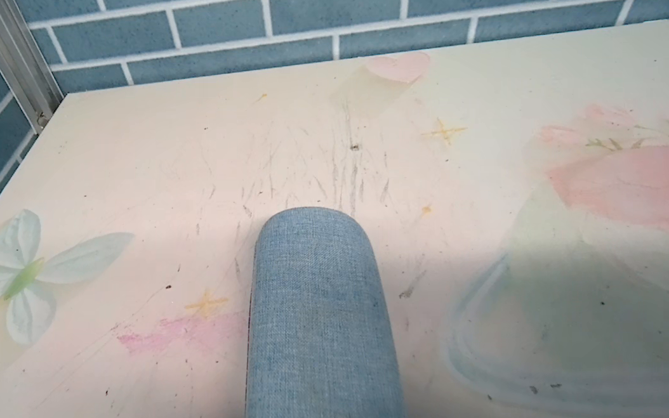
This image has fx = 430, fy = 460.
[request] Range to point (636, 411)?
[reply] about 7.3 inches
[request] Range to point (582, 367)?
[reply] about 7.8 inches
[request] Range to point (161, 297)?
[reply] about 8.9 inches
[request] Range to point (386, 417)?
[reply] about 6.1 inches
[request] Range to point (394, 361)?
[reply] about 6.9 inches
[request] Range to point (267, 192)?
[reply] about 11.2 inches
